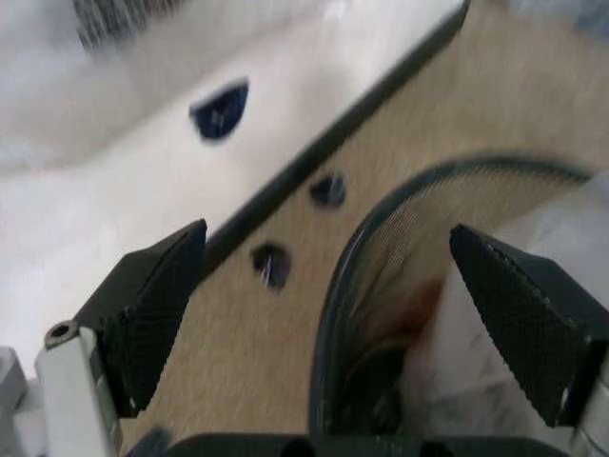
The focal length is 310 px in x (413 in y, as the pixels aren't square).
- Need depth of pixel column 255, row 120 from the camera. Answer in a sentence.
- The depth of pixel column 255, row 120 is 35.4 centimeters.
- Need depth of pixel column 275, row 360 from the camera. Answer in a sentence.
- The depth of pixel column 275, row 360 is 39.0 centimeters.
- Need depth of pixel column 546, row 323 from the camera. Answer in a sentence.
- The depth of pixel column 546, row 323 is 7.8 centimeters.
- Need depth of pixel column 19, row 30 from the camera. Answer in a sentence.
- The depth of pixel column 19, row 30 is 16.2 centimeters.
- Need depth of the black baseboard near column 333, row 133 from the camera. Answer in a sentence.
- The depth of the black baseboard near column 333, row 133 is 47.6 centimeters.
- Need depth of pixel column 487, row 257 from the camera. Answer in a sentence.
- The depth of pixel column 487, row 257 is 10.0 centimeters.
